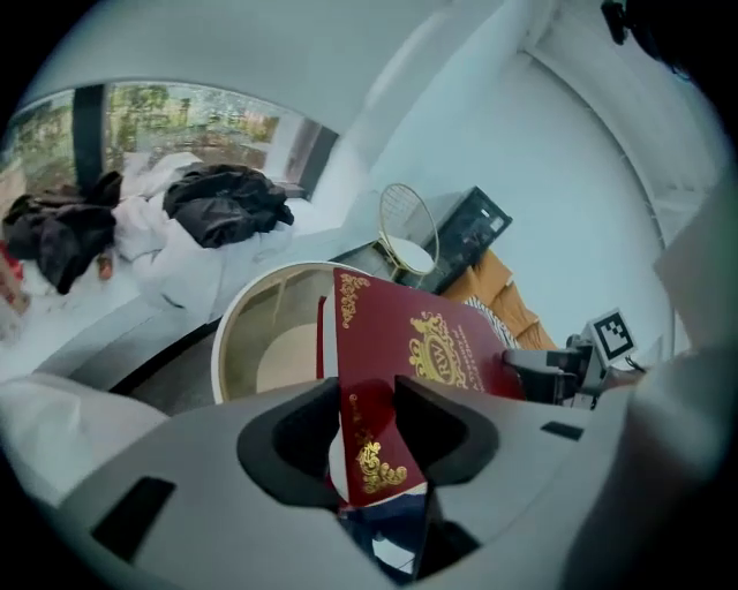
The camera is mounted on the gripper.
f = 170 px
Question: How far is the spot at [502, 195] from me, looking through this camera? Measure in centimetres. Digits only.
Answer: 116.6

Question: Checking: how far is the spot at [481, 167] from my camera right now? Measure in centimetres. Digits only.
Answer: 114.2

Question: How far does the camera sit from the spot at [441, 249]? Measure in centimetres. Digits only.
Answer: 131.2

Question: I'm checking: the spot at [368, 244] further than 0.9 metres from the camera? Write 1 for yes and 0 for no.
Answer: 1

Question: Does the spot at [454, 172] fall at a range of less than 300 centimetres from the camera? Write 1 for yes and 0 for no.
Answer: 1

